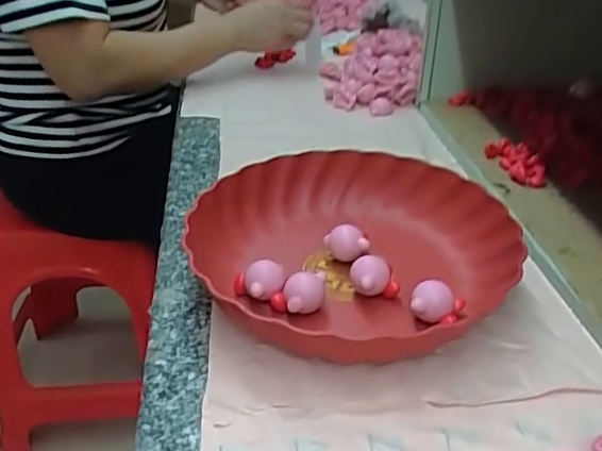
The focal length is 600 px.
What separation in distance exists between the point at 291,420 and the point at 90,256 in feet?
2.582

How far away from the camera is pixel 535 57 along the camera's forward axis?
31.07 inches

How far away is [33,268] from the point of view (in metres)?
1.054

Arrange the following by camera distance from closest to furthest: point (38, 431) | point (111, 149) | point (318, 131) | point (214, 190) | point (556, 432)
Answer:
point (556, 432) < point (214, 190) < point (318, 131) < point (111, 149) < point (38, 431)

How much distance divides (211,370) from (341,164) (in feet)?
0.813

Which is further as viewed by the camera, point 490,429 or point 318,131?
point 318,131

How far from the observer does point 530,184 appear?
0.580m

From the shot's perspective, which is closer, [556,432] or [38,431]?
[556,432]

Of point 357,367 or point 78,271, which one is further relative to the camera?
point 78,271

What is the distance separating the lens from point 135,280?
1.092 m

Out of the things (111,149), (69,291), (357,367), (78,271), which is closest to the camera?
(357,367)

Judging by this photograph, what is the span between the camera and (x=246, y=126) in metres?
0.733

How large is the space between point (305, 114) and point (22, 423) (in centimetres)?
93.8

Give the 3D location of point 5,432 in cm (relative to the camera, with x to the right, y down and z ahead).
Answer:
(-61.5, 43.1, 124.9)

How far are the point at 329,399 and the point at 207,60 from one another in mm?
686

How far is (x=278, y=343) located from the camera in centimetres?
37.8

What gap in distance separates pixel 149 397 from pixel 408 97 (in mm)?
573

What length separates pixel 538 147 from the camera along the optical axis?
0.637 m

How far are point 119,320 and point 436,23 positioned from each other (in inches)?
48.25

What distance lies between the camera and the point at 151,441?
13.50 inches

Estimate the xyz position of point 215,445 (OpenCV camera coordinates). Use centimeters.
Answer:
(-4.9, 12.5, 34.1)

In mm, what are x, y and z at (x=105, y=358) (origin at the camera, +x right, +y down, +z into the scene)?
(-521, 356, 1600)

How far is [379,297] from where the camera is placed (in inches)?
17.66
